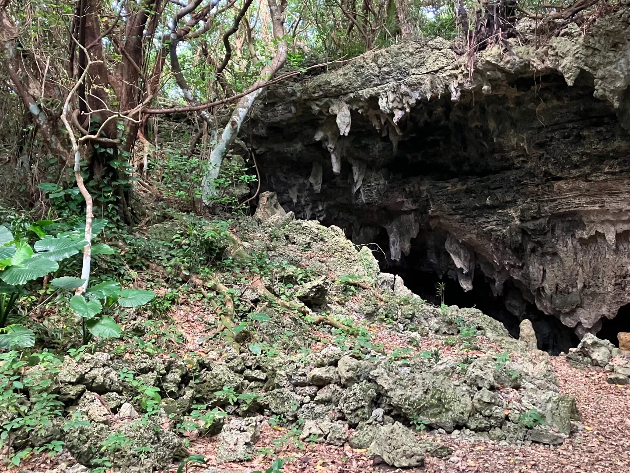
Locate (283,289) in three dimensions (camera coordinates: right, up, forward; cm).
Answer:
(-35, -60, 508)

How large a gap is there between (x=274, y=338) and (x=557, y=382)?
3.03 metres

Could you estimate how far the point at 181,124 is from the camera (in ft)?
29.2

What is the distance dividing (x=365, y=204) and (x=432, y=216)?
5.05ft

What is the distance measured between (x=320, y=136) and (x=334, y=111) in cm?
88

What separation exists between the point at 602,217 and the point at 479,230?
7.49 feet

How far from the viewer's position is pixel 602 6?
216 inches

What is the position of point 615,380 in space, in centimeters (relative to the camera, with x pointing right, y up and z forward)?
(346, -165, 500)

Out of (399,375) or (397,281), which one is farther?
(397,281)

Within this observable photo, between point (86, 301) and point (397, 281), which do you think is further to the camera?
point (397, 281)

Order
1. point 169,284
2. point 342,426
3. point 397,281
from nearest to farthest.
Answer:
point 342,426
point 169,284
point 397,281

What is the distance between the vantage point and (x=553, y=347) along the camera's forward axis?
1031cm

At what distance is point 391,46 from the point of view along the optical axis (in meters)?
7.44

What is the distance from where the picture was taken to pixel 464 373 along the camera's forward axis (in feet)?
12.4

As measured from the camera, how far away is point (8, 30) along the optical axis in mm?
4532

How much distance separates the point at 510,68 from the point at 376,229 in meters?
5.43

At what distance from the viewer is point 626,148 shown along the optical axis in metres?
7.24

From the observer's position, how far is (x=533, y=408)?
336 centimetres

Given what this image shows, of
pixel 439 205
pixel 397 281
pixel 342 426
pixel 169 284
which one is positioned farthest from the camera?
pixel 439 205

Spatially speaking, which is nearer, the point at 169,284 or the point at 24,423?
the point at 24,423

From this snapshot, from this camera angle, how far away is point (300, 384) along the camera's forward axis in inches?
132

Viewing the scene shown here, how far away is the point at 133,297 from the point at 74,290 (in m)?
0.99

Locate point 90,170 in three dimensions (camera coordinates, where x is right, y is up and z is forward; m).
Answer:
(-2.37, 0.70, 4.79)
